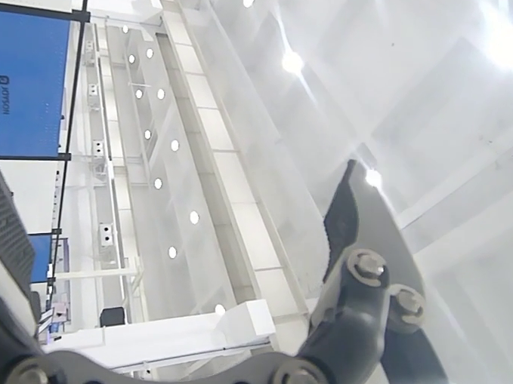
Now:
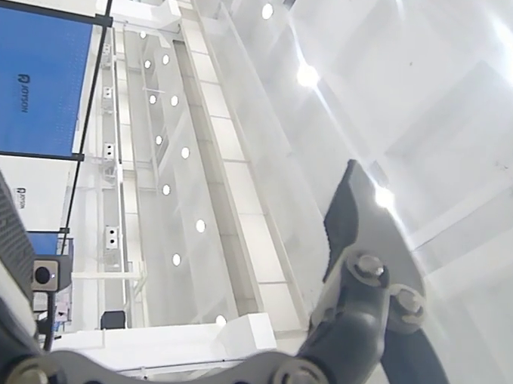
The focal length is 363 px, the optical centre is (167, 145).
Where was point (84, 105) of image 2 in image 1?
[68, 104]
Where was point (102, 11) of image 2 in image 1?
[78, 6]
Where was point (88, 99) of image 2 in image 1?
[71, 97]
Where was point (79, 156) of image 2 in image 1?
[66, 155]
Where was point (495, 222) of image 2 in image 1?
[482, 196]
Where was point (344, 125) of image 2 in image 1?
[329, 109]
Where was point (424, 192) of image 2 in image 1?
[412, 170]
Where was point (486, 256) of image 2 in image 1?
[476, 231]
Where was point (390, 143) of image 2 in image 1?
[376, 124]
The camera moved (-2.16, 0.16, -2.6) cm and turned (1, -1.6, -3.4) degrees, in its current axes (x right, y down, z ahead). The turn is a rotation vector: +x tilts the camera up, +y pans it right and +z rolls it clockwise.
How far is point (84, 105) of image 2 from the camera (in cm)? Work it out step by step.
In image 1: (68, 104)
Lens distortion: small
With the camera's turn undone = (68, 104) rotated by (-1, 1.6, 3.4) degrees = (81, 105)
Shift in x = 81 - 84 = -3 px, too small to triangulate
Estimated depth ≈ 294.7 cm
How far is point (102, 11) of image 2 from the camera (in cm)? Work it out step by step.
In image 1: (78, 6)
Lens distortion: small
With the camera's turn undone = (78, 6) rotated by (-1, 1.6, 3.4) degrees = (97, 9)
Shift in x = 97 - 102 = -5 px, too small to triangulate
Estimated depth ≈ 249.4 cm
